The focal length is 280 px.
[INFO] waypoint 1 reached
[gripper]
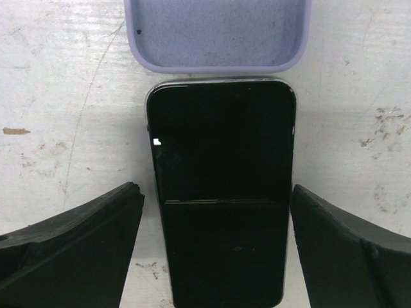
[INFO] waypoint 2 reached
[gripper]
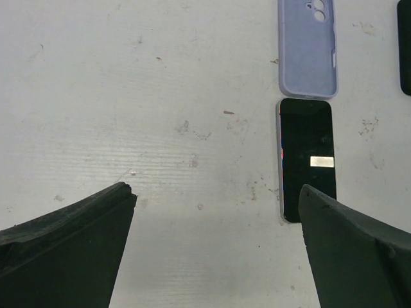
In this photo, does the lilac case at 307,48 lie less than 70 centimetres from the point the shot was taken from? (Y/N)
Y
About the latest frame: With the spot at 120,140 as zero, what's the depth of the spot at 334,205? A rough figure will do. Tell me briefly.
Something like -19 centimetres.
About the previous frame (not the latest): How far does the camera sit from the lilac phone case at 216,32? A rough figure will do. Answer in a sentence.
It's 12 centimetres away.
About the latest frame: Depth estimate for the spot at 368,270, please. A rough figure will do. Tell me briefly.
Roughly 7 centimetres.
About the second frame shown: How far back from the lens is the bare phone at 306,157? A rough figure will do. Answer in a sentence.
It's 32 centimetres away.
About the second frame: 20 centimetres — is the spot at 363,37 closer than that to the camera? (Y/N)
N
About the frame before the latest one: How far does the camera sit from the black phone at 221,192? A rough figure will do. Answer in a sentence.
The depth is 15 centimetres.
